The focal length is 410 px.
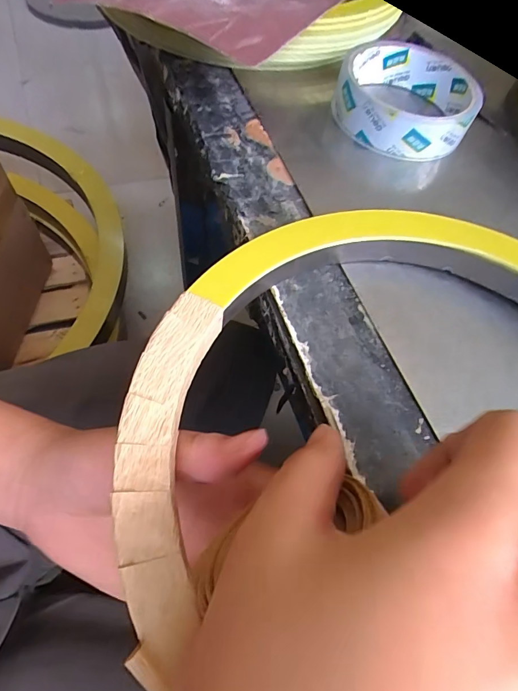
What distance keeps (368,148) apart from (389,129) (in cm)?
1.6

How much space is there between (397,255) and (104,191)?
0.840m

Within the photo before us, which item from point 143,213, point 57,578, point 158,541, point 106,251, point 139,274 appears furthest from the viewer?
point 143,213

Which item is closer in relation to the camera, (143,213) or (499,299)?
(499,299)

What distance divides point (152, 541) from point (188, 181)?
1.357 feet

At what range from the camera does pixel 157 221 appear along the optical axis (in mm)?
1199

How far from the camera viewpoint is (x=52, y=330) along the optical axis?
878mm

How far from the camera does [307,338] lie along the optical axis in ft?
0.601

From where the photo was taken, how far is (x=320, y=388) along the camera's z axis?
172 millimetres

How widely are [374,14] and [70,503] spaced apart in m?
0.372

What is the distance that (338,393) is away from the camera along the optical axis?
6.79 inches

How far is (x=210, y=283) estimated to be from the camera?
0.190 meters

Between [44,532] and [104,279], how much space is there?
77.5 centimetres

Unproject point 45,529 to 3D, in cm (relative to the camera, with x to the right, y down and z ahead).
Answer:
(-9.6, 8.3, 18.6)

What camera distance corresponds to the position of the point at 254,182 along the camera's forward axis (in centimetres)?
22.9

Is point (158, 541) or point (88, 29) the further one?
point (88, 29)

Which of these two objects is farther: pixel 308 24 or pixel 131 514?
pixel 308 24

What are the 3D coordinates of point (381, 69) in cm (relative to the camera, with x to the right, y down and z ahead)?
(8.5, -19.1, 28.5)

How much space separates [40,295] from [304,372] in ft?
2.895

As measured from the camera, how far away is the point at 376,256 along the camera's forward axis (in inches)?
8.12

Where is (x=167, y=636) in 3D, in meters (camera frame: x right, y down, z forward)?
(-0.025, 0.081, 0.114)

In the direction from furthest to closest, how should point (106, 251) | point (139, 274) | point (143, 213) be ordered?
point (143, 213)
point (139, 274)
point (106, 251)

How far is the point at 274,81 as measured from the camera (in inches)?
11.39
